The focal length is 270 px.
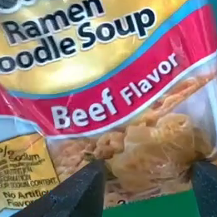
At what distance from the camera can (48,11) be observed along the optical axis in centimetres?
9.0

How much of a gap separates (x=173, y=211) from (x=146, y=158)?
6.5cm

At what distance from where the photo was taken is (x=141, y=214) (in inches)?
5.83

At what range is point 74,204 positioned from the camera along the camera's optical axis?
0.221ft

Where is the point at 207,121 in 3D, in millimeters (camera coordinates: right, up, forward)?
(34, -4, 91)

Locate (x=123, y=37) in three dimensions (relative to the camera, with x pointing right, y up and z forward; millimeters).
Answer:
(5, 23, 89)

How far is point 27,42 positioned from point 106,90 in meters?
0.03

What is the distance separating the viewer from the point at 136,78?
91mm

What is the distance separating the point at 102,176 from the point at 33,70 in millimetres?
44

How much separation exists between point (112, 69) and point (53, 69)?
2.0 cm

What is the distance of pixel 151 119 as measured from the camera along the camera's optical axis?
0.09 meters

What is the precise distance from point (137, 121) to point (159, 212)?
0.249 feet

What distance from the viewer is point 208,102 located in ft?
0.29

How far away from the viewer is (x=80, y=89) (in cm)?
9.4

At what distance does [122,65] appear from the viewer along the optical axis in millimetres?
91

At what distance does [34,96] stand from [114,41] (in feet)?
0.11

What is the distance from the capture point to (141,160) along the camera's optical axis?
95mm

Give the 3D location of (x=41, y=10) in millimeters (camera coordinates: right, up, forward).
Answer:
(-21, 31, 90)
